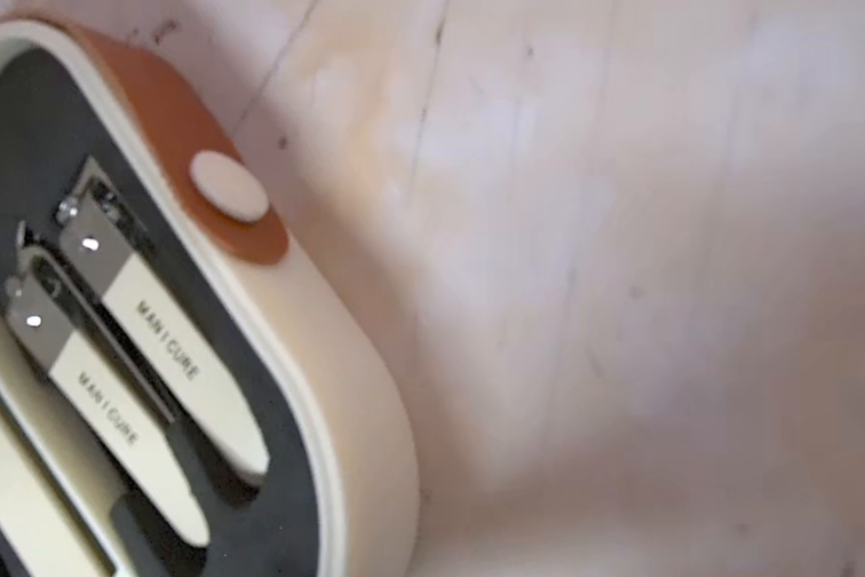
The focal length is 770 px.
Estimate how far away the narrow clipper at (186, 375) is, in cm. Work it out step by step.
Actual span ≈ 4.7 cm
Edge pixels: (71, 194), (253, 481)
Span in pixels = √((253 − 71)² + (481 − 194)²) = 340 px
Distance = focal length × actual span / span in pixels = 770 × 4.7 / 340 = 10.6 cm
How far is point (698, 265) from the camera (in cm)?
8.7
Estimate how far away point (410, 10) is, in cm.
10.4
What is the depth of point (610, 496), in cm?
9.4
